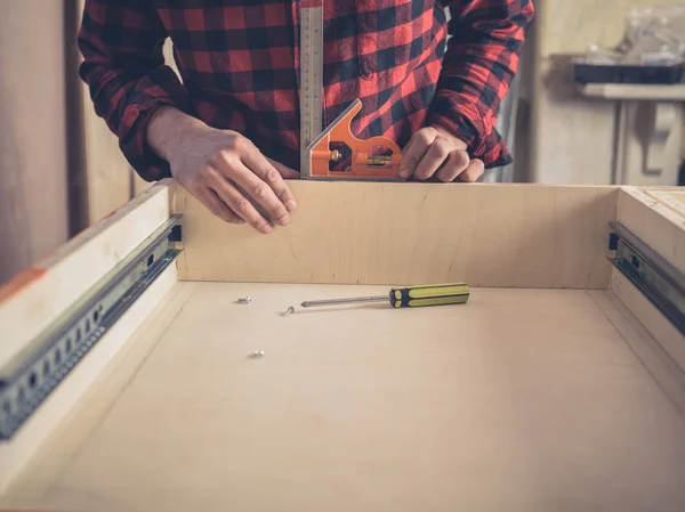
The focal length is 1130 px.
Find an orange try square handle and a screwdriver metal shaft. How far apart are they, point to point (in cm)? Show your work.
Orange try square handle: pixel (357, 149), depth ≈ 132.7 cm
Screwdriver metal shaft: pixel (344, 301), depth ≈ 119.6 cm
Gap across the image ≈ 17.3 cm
Depth gap = 132.7 - 119.6 = 13.1 cm
Straight-line distance = √(gap across the image² + depth gap²) = √(17.3² + 13.1²) = 21.7 cm
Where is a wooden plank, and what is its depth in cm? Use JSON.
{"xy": [413, 235], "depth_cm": 127.7}
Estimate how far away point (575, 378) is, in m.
1.03
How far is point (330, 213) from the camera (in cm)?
127.5
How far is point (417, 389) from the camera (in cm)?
100.3
